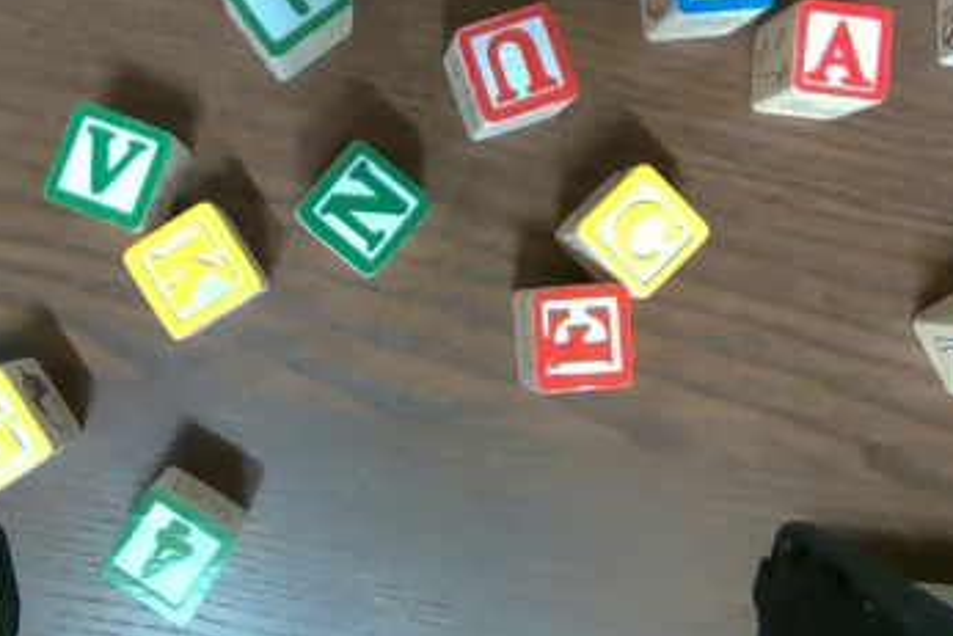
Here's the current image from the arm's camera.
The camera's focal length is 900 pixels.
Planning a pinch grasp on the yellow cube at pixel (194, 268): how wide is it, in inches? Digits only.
1.2
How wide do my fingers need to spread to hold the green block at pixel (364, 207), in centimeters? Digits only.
3.0
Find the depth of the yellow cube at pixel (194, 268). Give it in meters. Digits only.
0.258
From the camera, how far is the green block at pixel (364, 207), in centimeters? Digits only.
26.0
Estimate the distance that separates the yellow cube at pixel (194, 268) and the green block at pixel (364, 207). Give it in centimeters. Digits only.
5.2
